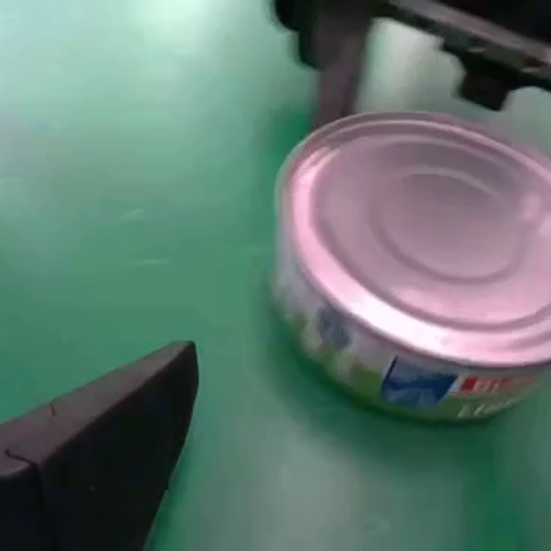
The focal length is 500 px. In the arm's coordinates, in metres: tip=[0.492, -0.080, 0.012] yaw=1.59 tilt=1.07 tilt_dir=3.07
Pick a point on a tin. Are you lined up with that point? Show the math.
Tin: pixel (447, 260)
Going straight down, the gripper lands at: (389, 366)
Gap right in the picture ≈ 0.011 m
Gap up in the picture ≈ 0.018 m
Picture right, in the arm's axes = (cos(yaw), sin(yaw)) = (cos(1.59), sin(1.59)) = (-0.019, 1.000)
Picture up, in the arm's axes = (-sin(yaw), cos(yaw)) = (-1.000, -0.019)
Move = gap right × picture right + gap up × picture up = 0.011 × (-0.019, 1.000) + 0.018 × (-1.000, -0.019) = (-0.018, 0.011) m
New position = tip + move = (0.492, -0.080) + (-0.018, 0.011) = (0.474, -0.069) m
Length of the move = √((-0.018)² + 0.011²) = 0.021 m
Lined up (within 0.02 m)? 0.021 ≥ 0.02, so no
